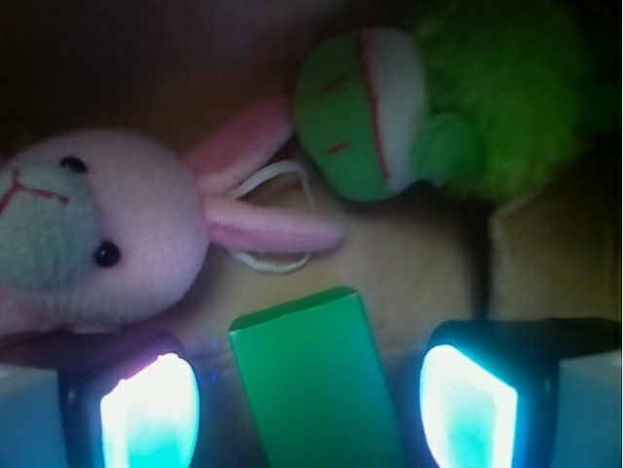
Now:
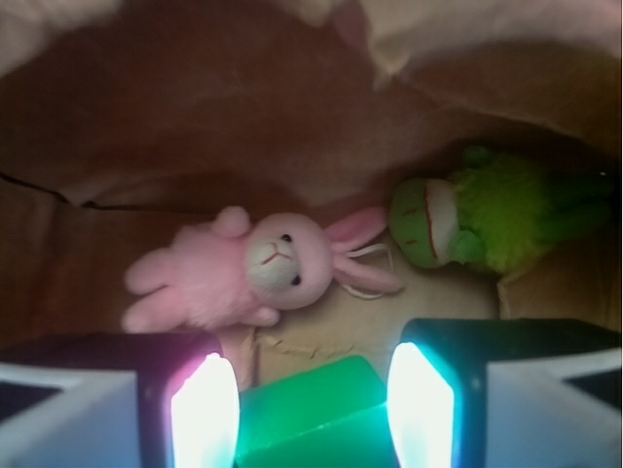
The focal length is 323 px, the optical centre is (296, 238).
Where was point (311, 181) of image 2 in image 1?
[148, 55]
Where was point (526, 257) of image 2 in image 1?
[557, 163]
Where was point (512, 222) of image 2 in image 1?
[539, 89]
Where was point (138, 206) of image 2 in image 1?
out of view
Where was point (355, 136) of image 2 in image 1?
out of view
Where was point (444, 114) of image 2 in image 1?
out of view
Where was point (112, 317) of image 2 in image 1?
out of view
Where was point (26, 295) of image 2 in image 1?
out of view
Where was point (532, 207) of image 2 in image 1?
[571, 59]
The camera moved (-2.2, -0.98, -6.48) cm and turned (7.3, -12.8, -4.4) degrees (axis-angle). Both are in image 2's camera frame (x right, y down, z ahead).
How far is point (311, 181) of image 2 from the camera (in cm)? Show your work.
Same point in image 1: (148, 55)
Lens distortion: too large to triangulate
Depth ~ 15.1 cm
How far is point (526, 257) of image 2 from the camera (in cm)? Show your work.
Same point in image 1: (557, 163)
Lens distortion: too large to triangulate
Depth ~ 10.8 cm
